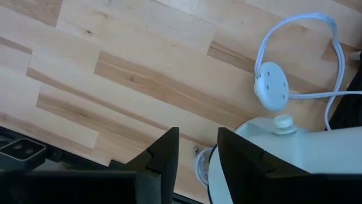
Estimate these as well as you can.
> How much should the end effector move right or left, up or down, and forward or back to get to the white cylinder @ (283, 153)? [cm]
8.0 to the right / 4.3 down / 4.0 forward
